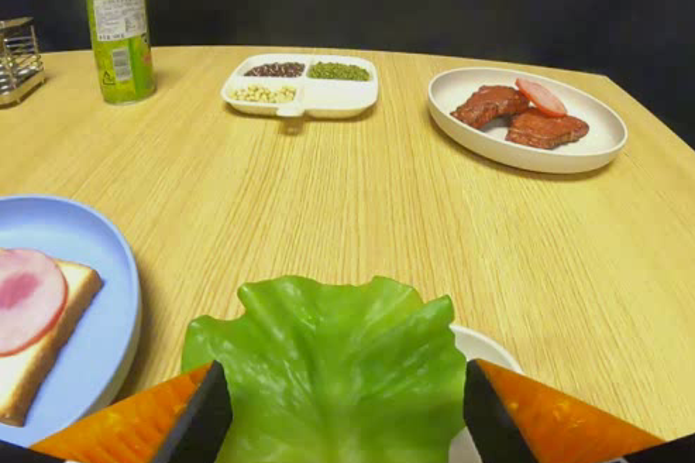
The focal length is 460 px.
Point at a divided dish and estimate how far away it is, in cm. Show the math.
Location: (300, 83)
Edges: (223, 85), (379, 85)
Size in the image = 379 - 223 = 156 px
Actual size ≈ 17.0 cm
Distance from the camera = focal length * actual size / size in the image = 460 * 17.0 / 156 = 50.1 cm
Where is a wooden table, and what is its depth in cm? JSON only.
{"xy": [310, 211], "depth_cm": 31.9}
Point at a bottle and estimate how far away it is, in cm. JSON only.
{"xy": [119, 24], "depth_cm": 40.9}
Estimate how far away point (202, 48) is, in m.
0.66
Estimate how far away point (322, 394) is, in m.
0.14
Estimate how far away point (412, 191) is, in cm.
34.6
